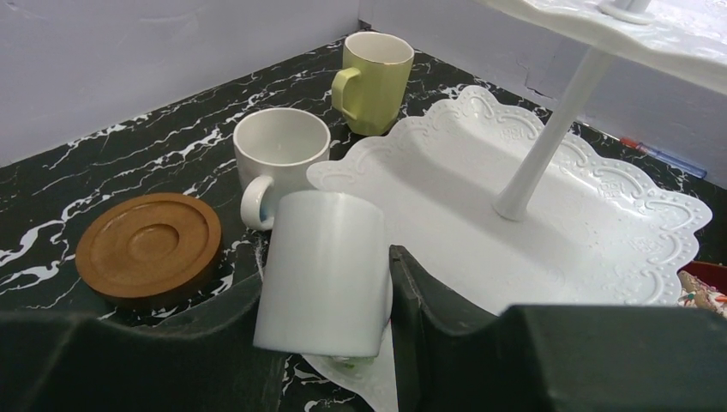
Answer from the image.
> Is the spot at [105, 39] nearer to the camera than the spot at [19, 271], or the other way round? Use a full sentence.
Comparing the spot at [19, 271] with the spot at [105, 39], the nearer to the camera is the spot at [19, 271].
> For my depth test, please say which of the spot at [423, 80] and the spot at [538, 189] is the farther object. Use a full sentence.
Between the spot at [423, 80] and the spot at [538, 189], the object deeper in the scene is the spot at [423, 80].
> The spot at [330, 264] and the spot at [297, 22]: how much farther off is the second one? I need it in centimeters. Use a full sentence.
From the camera, the spot at [297, 22] is more distant than the spot at [330, 264] by 57.5 centimeters.
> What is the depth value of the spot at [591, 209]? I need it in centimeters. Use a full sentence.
The range from the camera to the spot at [591, 209] is 25.1 centimeters.
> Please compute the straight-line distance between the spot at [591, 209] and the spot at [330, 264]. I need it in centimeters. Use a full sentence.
Measured point to point, the spot at [591, 209] and the spot at [330, 264] are 22.6 centimeters apart.
